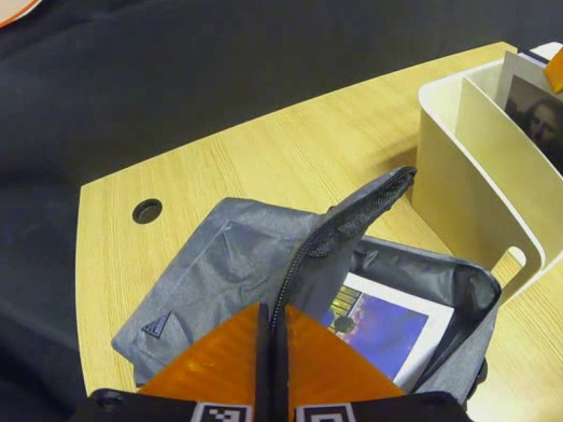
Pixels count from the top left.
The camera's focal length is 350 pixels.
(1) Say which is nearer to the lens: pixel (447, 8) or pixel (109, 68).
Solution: Out of pixel (447, 8) and pixel (109, 68), closest to the camera is pixel (109, 68).
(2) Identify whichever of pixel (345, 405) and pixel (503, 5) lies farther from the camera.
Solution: Comparing pixel (345, 405) with pixel (503, 5), the object at greater depth is pixel (503, 5).
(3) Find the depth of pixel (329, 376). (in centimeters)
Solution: Pixel (329, 376) sits 9.4 centimeters from the camera.
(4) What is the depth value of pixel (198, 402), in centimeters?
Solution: Judging by eye, pixel (198, 402) is 7.4 centimeters from the camera.
